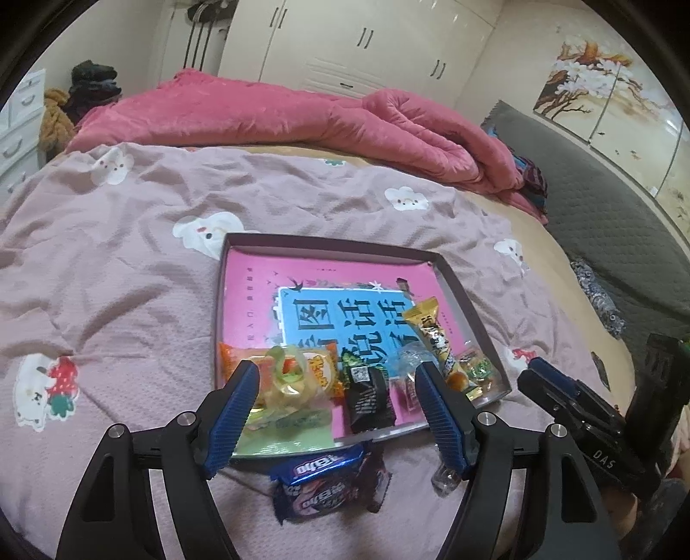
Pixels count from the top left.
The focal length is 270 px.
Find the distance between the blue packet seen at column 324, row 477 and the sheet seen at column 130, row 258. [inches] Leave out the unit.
11.1
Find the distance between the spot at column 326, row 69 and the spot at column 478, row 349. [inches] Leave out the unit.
100.6
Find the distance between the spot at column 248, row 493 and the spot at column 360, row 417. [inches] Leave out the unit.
4.1
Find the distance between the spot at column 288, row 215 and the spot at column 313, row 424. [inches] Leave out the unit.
11.0
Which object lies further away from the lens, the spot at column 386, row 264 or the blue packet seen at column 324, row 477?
spot at column 386, row 264
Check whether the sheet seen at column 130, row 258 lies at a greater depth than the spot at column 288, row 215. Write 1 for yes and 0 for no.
0
